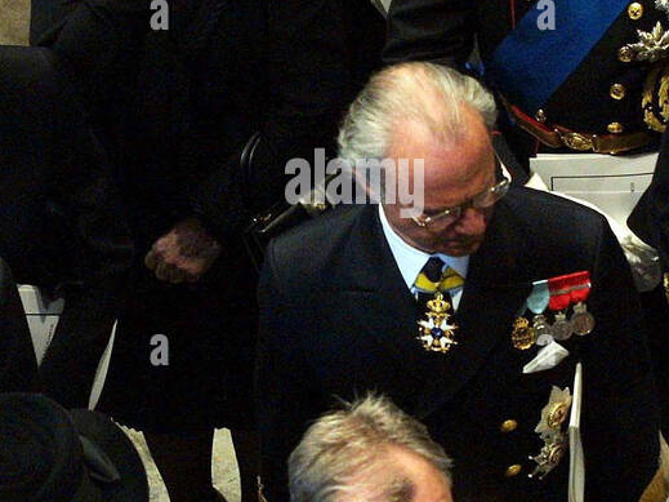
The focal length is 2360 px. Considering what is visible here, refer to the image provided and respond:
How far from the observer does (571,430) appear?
14.0 ft

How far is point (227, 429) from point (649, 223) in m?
1.27

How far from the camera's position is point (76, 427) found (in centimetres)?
371

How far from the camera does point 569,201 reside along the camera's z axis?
402 cm

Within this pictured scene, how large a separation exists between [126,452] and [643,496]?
1055 millimetres

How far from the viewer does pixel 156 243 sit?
487 centimetres

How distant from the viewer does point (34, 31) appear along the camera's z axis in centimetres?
468

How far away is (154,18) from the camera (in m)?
4.58

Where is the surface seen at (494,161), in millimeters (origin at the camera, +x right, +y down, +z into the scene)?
(261, -145, 3855)

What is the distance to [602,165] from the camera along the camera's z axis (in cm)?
468

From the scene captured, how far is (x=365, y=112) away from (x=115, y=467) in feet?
2.32

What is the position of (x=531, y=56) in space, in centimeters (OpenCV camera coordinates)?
(39, -38, 465)

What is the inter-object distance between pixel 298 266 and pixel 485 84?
941 millimetres

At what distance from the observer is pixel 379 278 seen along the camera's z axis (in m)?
3.97

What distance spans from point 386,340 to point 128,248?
2.54 ft

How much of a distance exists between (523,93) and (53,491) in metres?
1.59

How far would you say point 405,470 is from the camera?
343 centimetres

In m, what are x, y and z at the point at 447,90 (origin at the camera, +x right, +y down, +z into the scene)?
(0.18, -0.26, 3.83)
